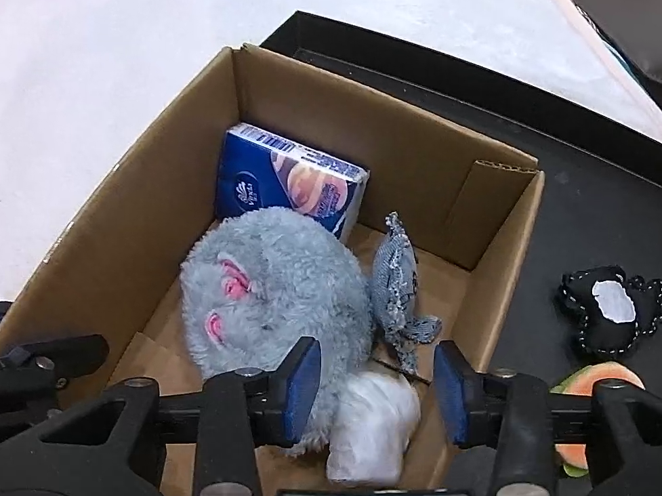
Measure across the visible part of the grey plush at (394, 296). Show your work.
Physical span ≈ 2.1 cm
Edge pixels: (371, 305), (417, 288)
Span in pixels = sqrt((417 - 371)^2 + (305 - 288)^2) = 49 px
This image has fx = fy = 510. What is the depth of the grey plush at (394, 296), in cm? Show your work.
Distance = focal length * physical span / span in pixels = 510 * 2.1 / 49 = 21.9 cm
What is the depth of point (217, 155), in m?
0.248
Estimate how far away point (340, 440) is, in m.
0.185
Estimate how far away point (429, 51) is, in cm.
33.3
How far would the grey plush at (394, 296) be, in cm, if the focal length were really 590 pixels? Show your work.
Distance = focal length * physical span / span in pixels = 590 * 2.1 / 49 = 25.3 cm
